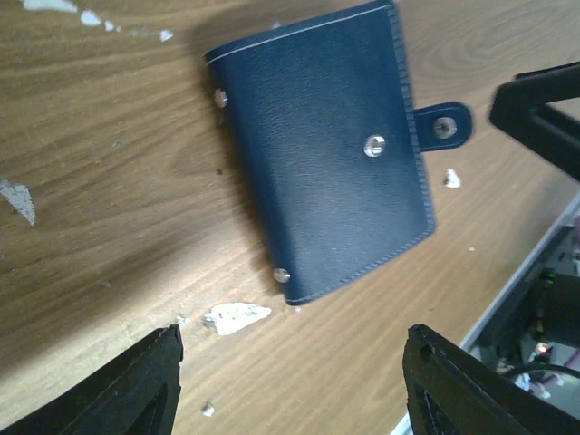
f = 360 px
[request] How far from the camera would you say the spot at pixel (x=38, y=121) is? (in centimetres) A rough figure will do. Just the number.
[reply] 10
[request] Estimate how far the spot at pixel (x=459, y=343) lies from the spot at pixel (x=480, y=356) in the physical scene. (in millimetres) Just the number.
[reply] 38
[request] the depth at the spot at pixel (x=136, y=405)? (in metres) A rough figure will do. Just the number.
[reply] 0.08
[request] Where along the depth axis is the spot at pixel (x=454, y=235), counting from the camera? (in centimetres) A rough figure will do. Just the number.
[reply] 25
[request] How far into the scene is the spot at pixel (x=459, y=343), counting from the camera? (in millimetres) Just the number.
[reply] 266
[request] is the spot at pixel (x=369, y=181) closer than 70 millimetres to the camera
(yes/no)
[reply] no
